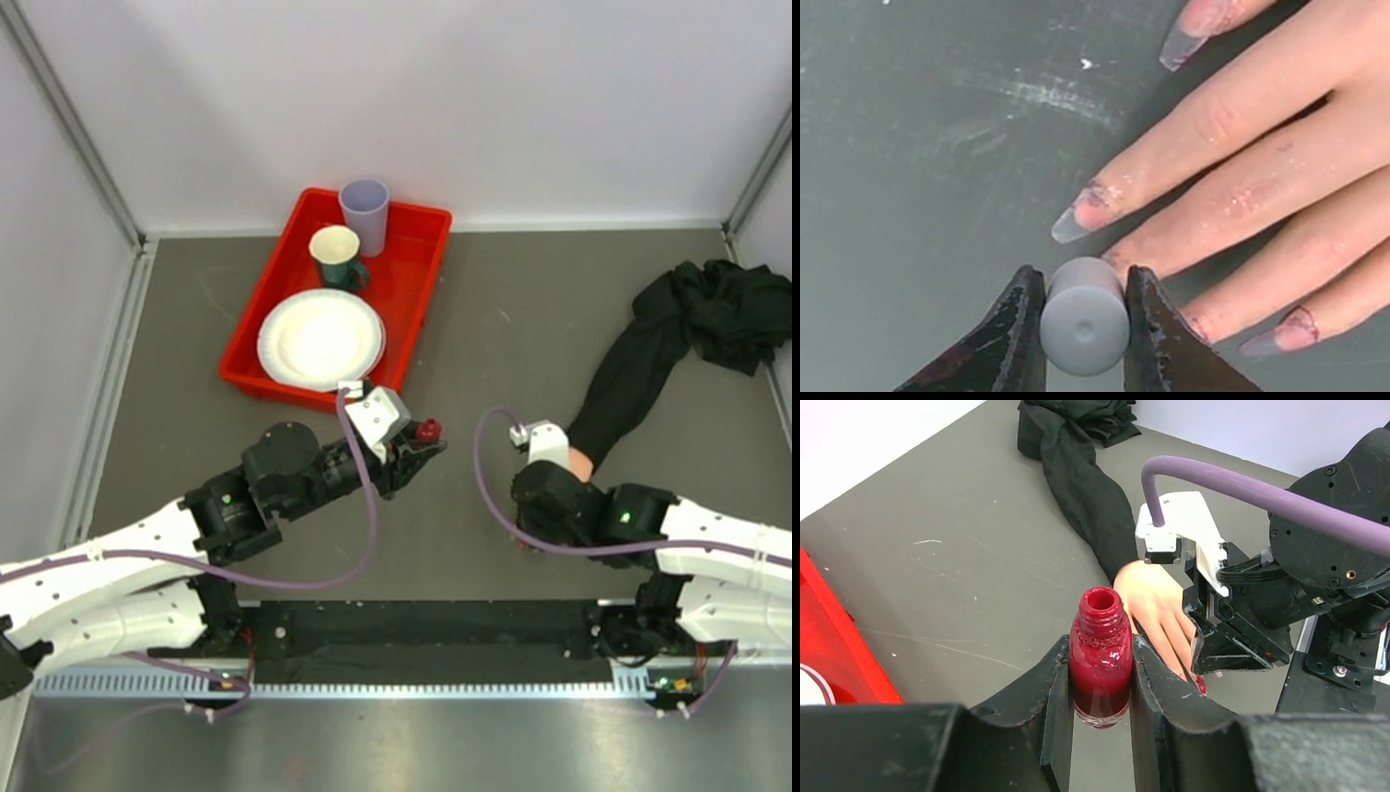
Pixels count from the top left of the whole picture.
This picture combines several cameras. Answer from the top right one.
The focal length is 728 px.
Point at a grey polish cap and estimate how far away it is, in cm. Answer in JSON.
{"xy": [1084, 318], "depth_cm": 11.8}
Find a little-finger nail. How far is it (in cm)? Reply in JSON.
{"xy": [1285, 332], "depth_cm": 17.6}
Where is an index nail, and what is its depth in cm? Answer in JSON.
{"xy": [1196, 28], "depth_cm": 17.3}
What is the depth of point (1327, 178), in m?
0.157
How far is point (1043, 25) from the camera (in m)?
0.187
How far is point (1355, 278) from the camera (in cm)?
16.9
